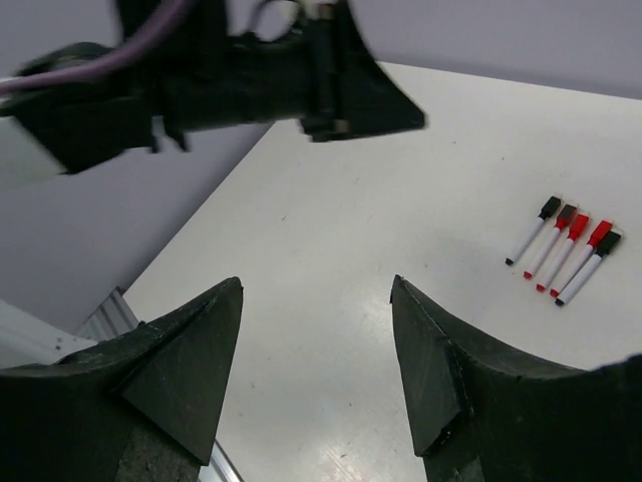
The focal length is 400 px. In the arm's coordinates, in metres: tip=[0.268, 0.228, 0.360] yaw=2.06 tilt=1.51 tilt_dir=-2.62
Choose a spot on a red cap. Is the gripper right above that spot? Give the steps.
Red cap: pixel (600, 231)
Spot straight below the gripper: (474, 436)
Offset right in the picture ≈ 0.180 m
Offset up in the picture ≈ 0.196 m
Picture right, in the arm's axes = (cos(yaw), sin(yaw)) = (cos(2.06), sin(2.06)) = (-0.470, 0.883)
Picture up, in the arm's axes = (-sin(yaw), cos(yaw)) = (-0.883, -0.470)
Move = offset right × picture right + offset up × picture up = 0.180 × (-0.470, 0.883) + 0.196 × (-0.883, -0.470) = (-0.258, 0.067) m
Goal = tip + move = (0.268, 0.228) + (-0.258, 0.067) = (0.010, 0.295) m
Length of the move = √((-0.258)² + 0.067²) = 0.267 m
Lined up (within 0.02 m)? 0.267 ≥ 0.02, so no
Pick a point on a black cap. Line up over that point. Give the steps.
Black cap: pixel (554, 203)
Spot straight below the gripper: (474, 436)
Offset right in the picture ≈ 0.149 m
Offset up in the picture ≈ 0.250 m
Picture right, in the arm's axes = (cos(yaw), sin(yaw)) = (cos(2.06), sin(2.06)) = (-0.470, 0.883)
Picture up, in the arm's axes = (-sin(yaw), cos(yaw)) = (-0.883, -0.470)
Move = offset right × picture right + offset up × picture up = 0.149 × (-0.470, 0.883) + 0.250 × (-0.883, -0.470) = (-0.291, 0.014) m
Goal = tip + move = (0.268, 0.228) + (-0.291, 0.014) = (-0.023, 0.242) m
Length of the move = √((-0.291)² + 0.014²) = 0.291 m
Lined up already (within 0.02 m)? 0.291 ≥ 0.02, so no
